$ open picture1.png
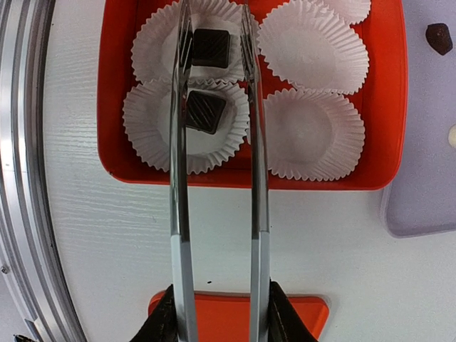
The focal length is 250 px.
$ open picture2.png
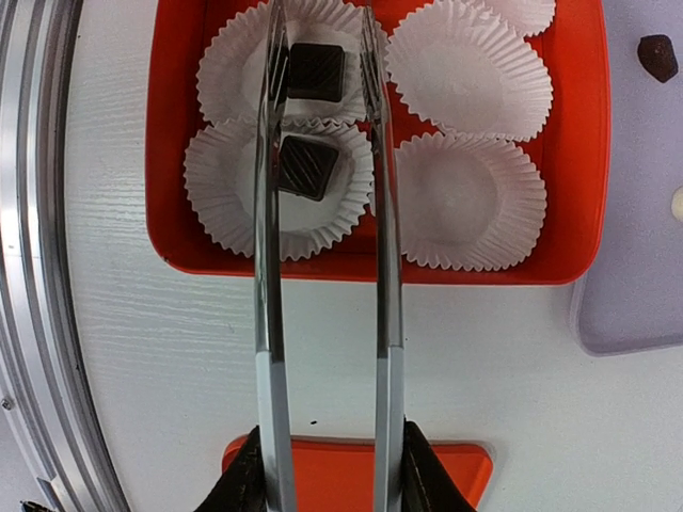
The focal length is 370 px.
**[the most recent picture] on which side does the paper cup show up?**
right

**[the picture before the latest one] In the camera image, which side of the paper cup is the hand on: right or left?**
left

